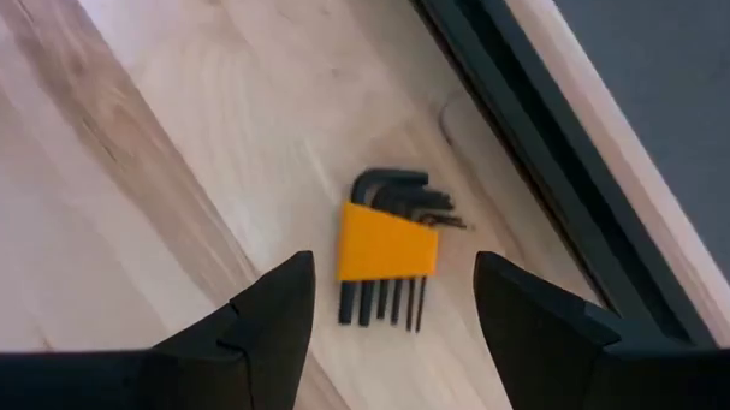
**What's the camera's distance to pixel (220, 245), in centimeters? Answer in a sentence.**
The distance from the camera to pixel (220, 245) is 15.4 cm.

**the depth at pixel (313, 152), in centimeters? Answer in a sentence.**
Seen from the camera, pixel (313, 152) lies at a depth of 14.7 cm.

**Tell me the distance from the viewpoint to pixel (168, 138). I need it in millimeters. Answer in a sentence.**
In this image, the depth of pixel (168, 138) is roughly 152 mm.

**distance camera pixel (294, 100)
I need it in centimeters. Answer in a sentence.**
Pixel (294, 100) lies at roughly 14.7 cm from the camera.

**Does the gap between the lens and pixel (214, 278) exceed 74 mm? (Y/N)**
Y

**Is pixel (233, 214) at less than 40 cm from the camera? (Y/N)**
Y

